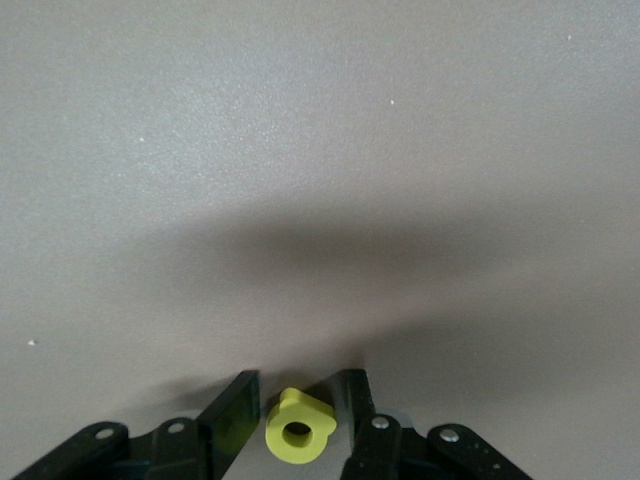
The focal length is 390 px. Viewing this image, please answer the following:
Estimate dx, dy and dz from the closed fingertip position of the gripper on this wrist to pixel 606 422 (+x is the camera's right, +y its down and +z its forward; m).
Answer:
(0.135, 0.016, 0.005)

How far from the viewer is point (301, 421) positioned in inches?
5.93

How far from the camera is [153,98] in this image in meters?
0.14

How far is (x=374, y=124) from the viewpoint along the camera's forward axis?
0.474 feet

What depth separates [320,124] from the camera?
0.468 ft

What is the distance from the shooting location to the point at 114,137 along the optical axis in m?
0.14

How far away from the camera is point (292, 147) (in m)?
0.14

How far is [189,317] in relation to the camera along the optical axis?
0.487 feet

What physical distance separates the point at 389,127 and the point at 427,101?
17mm

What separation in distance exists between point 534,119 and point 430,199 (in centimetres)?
5.1

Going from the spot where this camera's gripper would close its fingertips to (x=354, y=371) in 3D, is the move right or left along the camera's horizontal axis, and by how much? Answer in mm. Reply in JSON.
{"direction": "right", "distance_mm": 23}

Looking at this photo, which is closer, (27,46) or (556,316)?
(27,46)

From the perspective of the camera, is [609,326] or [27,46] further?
[609,326]

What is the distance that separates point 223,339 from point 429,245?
0.290ft

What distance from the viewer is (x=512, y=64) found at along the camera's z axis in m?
0.14

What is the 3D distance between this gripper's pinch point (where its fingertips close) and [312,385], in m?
0.01

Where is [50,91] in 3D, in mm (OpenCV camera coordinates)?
(-95, -53, 134)

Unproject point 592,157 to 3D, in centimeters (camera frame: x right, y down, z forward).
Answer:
(10.7, -3.5, 15.3)

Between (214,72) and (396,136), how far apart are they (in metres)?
0.07

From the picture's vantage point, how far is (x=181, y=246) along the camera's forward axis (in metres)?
0.14

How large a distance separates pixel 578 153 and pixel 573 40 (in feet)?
0.14

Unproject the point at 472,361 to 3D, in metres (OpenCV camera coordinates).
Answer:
(0.062, 0.049, 0.160)

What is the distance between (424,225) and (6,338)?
0.538 ft

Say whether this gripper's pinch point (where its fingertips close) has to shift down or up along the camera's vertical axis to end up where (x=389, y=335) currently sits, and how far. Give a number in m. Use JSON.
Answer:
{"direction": "up", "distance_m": 0.026}

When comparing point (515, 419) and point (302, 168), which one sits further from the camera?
point (515, 419)
